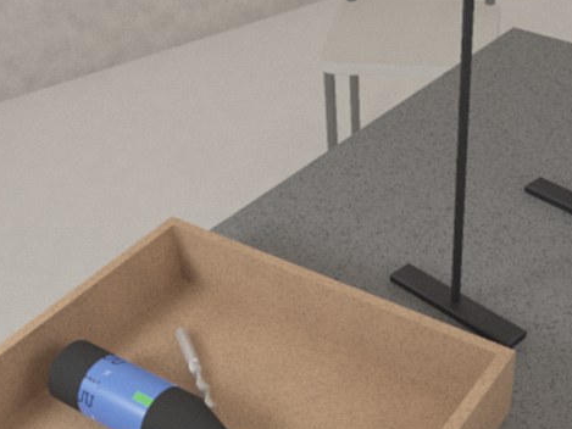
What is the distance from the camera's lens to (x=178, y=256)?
3.373ft

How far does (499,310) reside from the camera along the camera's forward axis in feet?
3.175

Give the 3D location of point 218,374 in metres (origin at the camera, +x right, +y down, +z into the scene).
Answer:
(-0.065, 0.155, 0.918)

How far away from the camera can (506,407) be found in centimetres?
84.2

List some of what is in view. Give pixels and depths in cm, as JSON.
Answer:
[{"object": "bottle", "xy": [150, 411], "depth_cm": 80.9}]

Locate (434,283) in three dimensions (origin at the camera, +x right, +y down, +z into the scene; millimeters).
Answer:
(158, 73, 992)

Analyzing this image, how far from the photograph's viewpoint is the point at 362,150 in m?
1.245

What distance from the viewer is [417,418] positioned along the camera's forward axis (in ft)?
2.794

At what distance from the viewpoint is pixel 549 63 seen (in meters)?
1.414

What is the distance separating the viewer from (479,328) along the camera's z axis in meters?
0.932

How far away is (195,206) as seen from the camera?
104.49 inches
